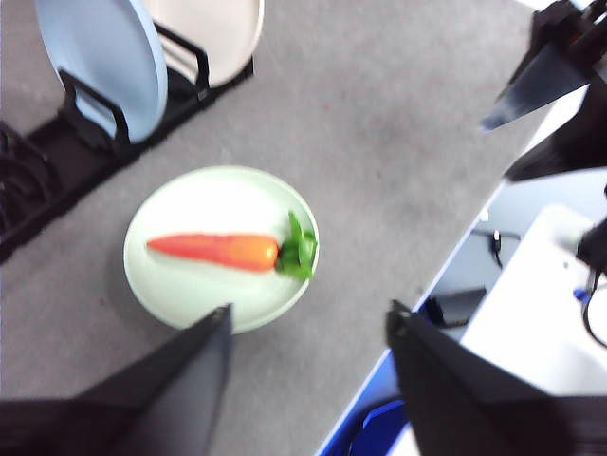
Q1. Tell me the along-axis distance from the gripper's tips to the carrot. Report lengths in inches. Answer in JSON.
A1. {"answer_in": 12.0}

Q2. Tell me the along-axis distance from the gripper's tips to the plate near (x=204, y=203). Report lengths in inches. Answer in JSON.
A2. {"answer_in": 14.4}

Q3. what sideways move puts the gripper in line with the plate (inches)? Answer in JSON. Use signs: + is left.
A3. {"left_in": 4.9}

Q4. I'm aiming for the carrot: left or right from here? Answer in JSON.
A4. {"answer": "left"}

